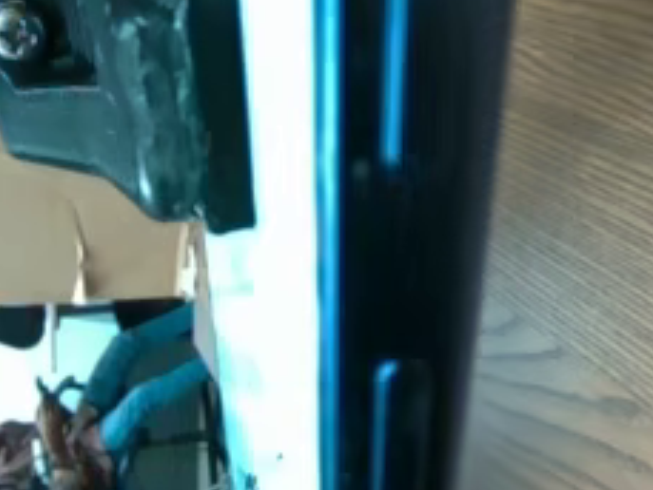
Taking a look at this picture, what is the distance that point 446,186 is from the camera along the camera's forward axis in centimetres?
5.2

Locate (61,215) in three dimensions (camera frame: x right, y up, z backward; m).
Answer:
(-0.249, 0.028, -0.893)

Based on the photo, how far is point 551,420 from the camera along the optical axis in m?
0.370

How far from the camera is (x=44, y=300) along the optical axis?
0.914 m

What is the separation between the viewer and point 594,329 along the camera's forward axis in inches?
13.45

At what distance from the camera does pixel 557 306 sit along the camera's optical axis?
362 millimetres

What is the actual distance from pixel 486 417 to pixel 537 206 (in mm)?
106

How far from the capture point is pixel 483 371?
42.0 centimetres

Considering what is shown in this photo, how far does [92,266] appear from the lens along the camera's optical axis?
919 mm

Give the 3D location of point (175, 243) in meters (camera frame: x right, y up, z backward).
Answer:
(-0.150, 0.002, -0.942)

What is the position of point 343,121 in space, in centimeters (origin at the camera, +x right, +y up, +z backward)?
(0.1, 0.7, -5.1)

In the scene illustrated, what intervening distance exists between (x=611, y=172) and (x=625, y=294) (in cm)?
4.4

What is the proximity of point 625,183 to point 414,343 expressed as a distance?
285mm

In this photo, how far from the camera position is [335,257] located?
54mm

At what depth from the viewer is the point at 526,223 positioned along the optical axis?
0.382m
